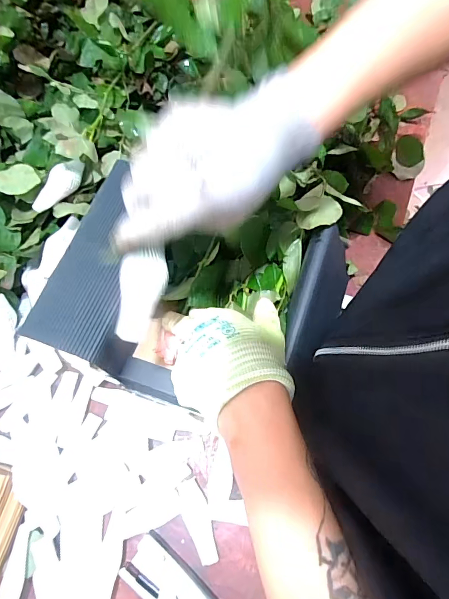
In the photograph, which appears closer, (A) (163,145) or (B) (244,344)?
(A) (163,145)

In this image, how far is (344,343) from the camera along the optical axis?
0.288 metres

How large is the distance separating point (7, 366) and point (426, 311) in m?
0.490

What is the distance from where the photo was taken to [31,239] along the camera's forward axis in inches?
19.37

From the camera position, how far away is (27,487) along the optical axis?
42.2 centimetres

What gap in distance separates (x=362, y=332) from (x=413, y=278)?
0.052 meters

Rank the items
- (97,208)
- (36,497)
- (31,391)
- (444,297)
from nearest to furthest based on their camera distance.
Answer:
(444,297), (97,208), (36,497), (31,391)

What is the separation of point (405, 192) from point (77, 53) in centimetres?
57.7

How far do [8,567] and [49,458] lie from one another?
0.114m

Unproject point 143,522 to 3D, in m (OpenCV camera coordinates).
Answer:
(-0.092, 0.255, 0.412)

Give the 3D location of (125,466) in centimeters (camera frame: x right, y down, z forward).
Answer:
(-12.0, 20.1, 43.4)

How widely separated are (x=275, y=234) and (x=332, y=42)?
0.176 metres

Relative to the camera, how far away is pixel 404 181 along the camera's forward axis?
60.5 centimetres

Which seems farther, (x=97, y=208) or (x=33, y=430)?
(x=33, y=430)

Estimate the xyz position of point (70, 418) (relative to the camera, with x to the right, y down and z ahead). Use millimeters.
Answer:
(-194, 150, 454)

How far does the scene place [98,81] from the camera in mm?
526

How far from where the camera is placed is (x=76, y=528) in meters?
0.411

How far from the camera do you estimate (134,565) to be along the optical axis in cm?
39.0

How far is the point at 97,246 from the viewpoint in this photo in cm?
37.5

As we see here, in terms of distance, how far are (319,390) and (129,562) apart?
0.295m

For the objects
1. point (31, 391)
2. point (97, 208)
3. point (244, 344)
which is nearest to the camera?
point (244, 344)

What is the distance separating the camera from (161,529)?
410mm

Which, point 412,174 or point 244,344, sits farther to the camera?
point 412,174
